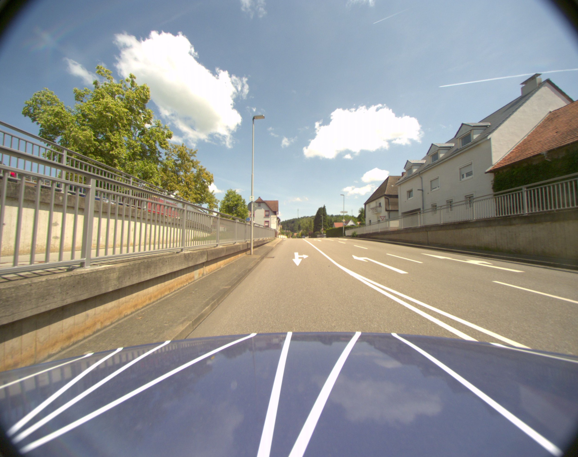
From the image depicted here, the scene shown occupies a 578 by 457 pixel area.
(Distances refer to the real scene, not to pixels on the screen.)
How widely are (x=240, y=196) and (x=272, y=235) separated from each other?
12781 millimetres

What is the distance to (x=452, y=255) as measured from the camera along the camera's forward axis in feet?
35.2

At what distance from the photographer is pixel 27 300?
6.63 feet

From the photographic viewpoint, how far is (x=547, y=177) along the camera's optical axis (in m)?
12.9

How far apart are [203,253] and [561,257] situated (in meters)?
12.9

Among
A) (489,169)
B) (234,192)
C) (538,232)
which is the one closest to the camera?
(538,232)

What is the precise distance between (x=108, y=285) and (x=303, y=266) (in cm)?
709

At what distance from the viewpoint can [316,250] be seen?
14972 millimetres

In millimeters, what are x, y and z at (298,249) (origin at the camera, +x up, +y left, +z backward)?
(-1515, -689, -16391)

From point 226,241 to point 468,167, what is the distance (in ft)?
74.4

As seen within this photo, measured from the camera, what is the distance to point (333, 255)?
39.9 feet

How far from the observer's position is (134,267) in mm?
3938

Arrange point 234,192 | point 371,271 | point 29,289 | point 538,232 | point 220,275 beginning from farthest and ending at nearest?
point 234,192 → point 538,232 → point 371,271 → point 220,275 → point 29,289

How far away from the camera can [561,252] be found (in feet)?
24.5

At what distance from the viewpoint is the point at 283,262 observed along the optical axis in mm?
10454

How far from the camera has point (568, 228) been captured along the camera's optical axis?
23.9ft

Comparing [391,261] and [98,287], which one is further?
[391,261]

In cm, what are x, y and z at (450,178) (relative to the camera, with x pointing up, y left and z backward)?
(536, -1643, -2075)

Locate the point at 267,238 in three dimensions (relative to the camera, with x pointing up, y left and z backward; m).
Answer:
(-0.85, 2.45, -21.98)

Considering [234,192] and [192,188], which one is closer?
[192,188]

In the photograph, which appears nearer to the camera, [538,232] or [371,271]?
[371,271]

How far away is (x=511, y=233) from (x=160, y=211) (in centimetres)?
1371

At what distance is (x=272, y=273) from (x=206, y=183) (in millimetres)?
16758
